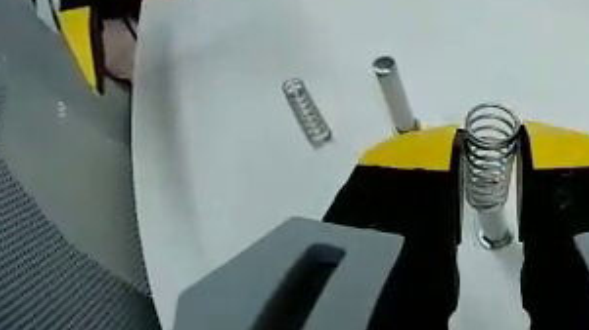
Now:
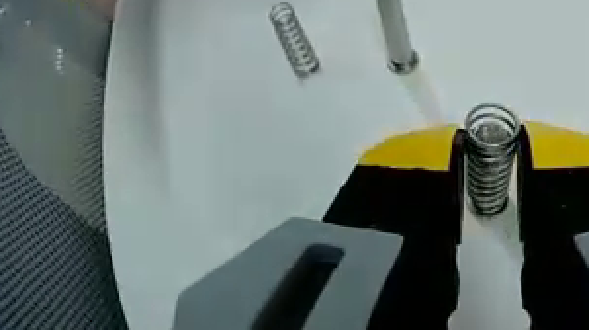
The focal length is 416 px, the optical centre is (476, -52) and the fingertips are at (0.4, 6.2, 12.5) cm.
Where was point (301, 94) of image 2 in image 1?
[317, 161]
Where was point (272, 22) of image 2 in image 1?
[285, 95]
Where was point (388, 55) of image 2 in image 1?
[393, 124]
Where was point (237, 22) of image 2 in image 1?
[252, 96]
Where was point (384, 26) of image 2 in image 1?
[388, 102]
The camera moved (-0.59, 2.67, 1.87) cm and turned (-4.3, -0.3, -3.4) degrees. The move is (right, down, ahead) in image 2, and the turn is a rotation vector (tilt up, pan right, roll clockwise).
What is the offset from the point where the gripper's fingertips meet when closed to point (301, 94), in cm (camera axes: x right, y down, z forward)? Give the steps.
Same point in image 1: (317, 161)
Lens distortion: too large to triangulate
Depth by eye ≈ 19.1 cm
Right of the camera ≈ -9.0 cm
Down from the camera ≈ 7.6 cm
Offset = (right, down, depth) − fingertips = (-9.0, 7.6, 19.1) − (0.4, 6.2, 12.5) = (-9.4, 1.4, 6.6) cm
Between the fingers? no
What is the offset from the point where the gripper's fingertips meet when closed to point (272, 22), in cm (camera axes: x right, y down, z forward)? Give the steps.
Same point in image 1: (285, 95)
Lens distortion: too large to triangulate
Depth by eye ≈ 22.3 cm
Right of the camera ≈ -12.1 cm
Down from the camera ≈ 4.4 cm
Offset = (right, down, depth) − fingertips = (-12.1, 4.4, 22.3) − (0.4, 6.2, 12.5) = (-12.5, -1.8, 9.8) cm
Between the fingers? no
